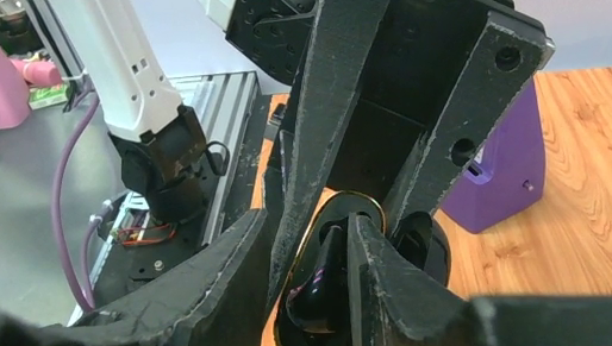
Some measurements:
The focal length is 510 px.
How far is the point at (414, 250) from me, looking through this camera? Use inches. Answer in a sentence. The point at (414, 250) lies at roughly 6.2 inches from the camera.
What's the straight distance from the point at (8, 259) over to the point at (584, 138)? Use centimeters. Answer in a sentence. Between the point at (8, 259) and the point at (584, 138), the distance is 70.8 centimeters.
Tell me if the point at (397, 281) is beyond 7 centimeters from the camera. yes
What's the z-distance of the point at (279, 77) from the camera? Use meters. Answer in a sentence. Relative to the camera, the point at (279, 77) sits at a depth of 0.301 meters.
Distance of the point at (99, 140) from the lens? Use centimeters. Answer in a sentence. In this image, the depth of the point at (99, 140) is roughly 76.6 centimeters.
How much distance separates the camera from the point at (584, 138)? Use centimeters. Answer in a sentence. The point at (584, 138) sits 61.9 centimeters from the camera.
